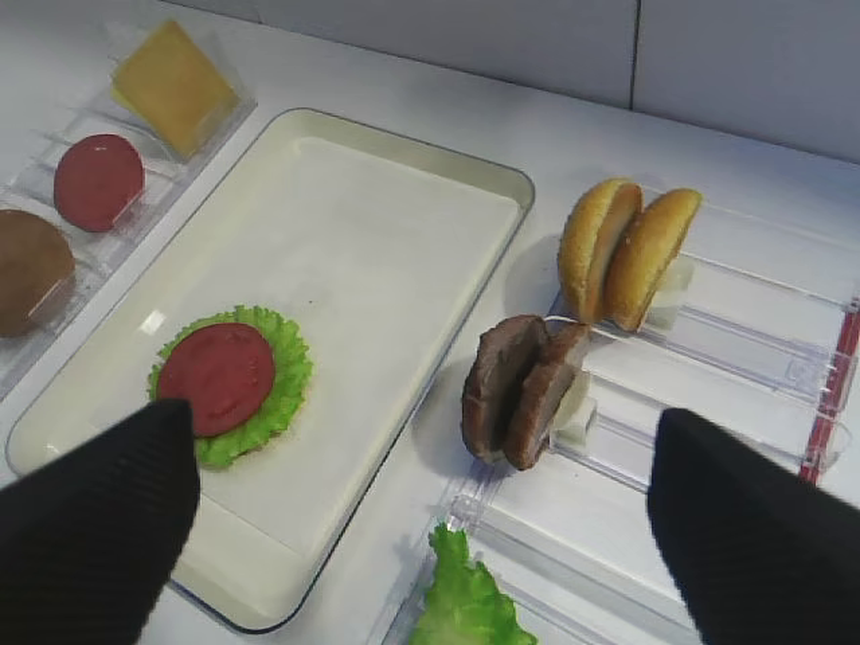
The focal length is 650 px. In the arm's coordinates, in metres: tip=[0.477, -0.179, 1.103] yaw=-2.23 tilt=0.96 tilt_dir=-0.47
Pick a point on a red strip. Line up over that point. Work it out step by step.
Red strip: at (820, 449)
Going straight down, the gripper lands at: (563, 624)
Error right in the picture ≈ 0.158 m
Error up in the picture ≈ 0.090 m
Picture right, in the arm's axes = (cos(yaw), sin(yaw)) = (cos(-2.23), sin(-2.23)) = (-0.612, -0.790)
Picture up, in the arm's axes = (-sin(yaw), cos(yaw)) = (0.790, -0.612)
Move = error right × picture right + error up × picture up = 0.158 × (-0.612, -0.790) + 0.090 × (0.790, -0.612) = (-0.026, -0.180) m
New position = tip + move = (0.477, -0.179) + (-0.026, -0.180) = (0.451, -0.359) m
Distance to move = √((-0.026)² + (-0.180)²) = 0.182 m
Lined up already (within 0.02 m)? 0.182 ≥ 0.02, so no
